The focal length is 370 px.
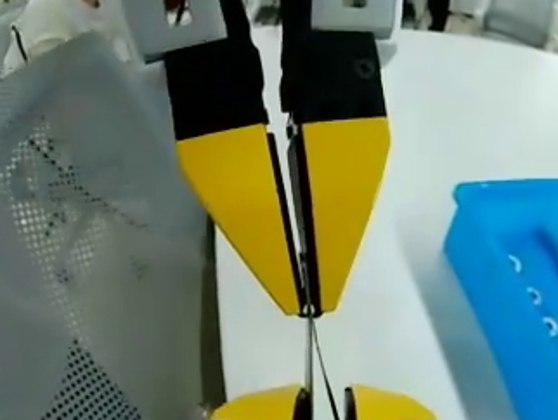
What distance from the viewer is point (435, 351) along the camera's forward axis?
18.5 cm

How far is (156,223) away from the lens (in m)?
0.236

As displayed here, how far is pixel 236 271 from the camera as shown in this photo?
0.231 m

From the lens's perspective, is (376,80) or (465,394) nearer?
(376,80)

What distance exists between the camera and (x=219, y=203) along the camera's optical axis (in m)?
0.080

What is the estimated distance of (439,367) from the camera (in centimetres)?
17.8

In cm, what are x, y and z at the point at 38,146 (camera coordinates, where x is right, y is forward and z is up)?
(-12.6, 15.9, 3.2)

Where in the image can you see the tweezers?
(312, 363)

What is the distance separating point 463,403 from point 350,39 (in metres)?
0.186

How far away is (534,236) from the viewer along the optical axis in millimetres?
239

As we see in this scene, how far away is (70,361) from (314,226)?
5.37 inches

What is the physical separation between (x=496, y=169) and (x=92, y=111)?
349 mm

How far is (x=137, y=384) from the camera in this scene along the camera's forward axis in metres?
0.165

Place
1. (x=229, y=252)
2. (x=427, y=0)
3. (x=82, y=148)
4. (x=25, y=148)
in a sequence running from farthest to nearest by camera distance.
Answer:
(x=427, y=0) > (x=229, y=252) > (x=82, y=148) > (x=25, y=148)

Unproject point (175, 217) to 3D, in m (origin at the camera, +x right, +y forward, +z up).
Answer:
(-0.074, 0.254, -0.006)

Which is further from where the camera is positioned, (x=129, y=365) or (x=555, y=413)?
(x=129, y=365)

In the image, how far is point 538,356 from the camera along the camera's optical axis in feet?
0.445

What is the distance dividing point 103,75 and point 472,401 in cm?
29.5
